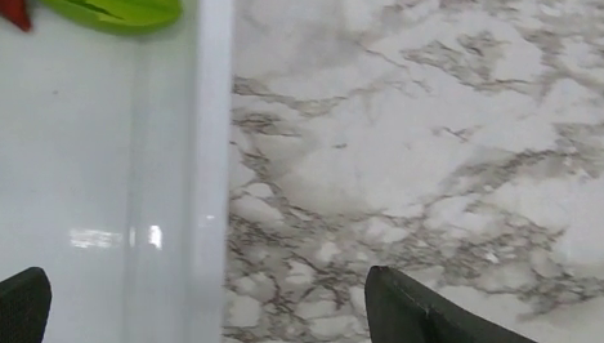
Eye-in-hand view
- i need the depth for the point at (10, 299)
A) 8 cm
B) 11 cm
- B
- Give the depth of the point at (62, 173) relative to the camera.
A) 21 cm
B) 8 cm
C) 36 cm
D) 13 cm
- C
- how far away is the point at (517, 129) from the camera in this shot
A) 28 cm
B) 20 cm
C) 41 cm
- C
